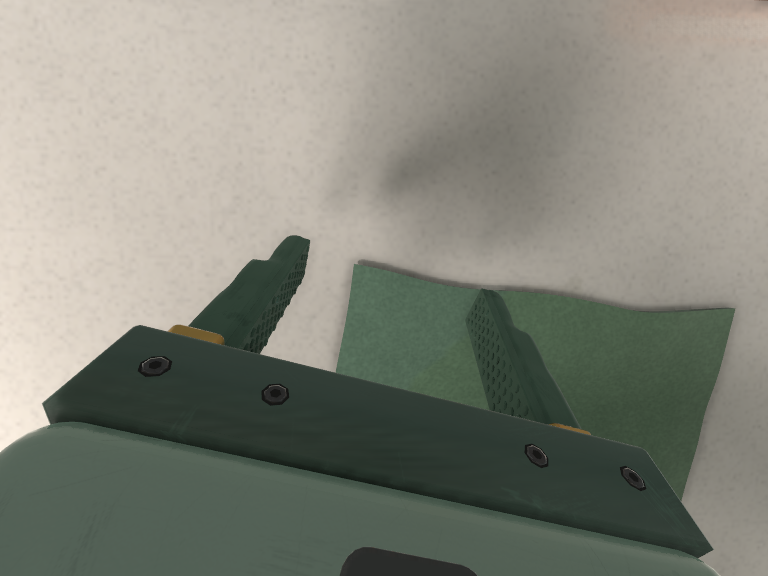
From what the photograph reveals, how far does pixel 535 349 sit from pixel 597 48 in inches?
8.15

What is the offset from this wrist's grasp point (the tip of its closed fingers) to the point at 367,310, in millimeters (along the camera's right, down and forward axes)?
(-14, 17, 48)

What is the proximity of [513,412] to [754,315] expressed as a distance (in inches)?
9.86

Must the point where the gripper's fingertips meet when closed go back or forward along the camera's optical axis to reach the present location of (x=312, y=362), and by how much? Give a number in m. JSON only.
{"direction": "forward", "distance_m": 0.054}

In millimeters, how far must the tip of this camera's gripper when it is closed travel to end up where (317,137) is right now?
107

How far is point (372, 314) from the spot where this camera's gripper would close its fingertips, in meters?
0.053

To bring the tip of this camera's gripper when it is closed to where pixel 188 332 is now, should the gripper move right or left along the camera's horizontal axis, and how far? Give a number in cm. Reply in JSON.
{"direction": "left", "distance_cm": 4.9}

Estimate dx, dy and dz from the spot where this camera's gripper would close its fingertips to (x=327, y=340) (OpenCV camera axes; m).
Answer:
(-0.040, 0.036, 0.053)

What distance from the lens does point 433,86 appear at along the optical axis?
7.77 inches

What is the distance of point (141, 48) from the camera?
0.607 feet

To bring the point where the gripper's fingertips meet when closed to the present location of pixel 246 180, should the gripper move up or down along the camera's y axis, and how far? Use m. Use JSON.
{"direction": "up", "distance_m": 0.062}

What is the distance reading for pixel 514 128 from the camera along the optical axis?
0.665ft

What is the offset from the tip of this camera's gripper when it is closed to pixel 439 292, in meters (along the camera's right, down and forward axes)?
(0.031, 0.006, 0.050)

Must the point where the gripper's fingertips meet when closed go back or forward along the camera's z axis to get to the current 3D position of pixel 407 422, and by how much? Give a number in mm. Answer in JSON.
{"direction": "back", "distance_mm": 93}

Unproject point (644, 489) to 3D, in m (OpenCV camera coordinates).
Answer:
(0.050, 0.039, 0.062)

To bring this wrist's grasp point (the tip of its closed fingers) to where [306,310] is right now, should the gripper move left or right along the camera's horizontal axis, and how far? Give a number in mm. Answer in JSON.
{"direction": "left", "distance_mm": 53}

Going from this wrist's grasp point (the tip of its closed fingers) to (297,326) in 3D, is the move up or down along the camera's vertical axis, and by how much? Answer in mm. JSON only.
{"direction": "down", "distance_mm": 27}

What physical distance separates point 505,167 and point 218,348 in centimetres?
19.9

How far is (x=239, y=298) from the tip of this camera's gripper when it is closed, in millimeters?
74

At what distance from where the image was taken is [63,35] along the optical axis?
0.182 m
